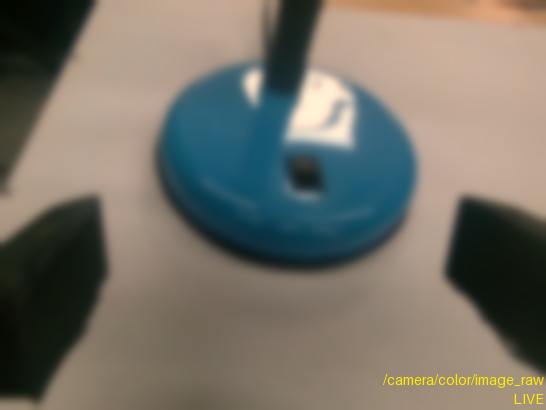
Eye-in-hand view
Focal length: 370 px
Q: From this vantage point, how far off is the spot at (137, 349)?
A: 0.13 meters.
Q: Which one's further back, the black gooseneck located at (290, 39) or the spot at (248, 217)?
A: The black gooseneck located at (290, 39).
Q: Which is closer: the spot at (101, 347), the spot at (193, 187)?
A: The spot at (101, 347).
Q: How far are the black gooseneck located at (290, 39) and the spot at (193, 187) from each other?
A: 0.09 meters.
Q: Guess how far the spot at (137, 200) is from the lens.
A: 0.18 meters.
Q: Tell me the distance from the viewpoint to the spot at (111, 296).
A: 0.15 meters.
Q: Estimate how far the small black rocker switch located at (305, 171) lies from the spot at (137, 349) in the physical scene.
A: 0.10 meters.
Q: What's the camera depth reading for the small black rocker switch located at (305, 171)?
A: 0.17 meters.
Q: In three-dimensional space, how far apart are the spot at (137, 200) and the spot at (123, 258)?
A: 0.03 meters.
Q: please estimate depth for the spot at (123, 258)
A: 0.16 meters.
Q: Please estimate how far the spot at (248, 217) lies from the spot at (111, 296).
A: 0.07 meters.
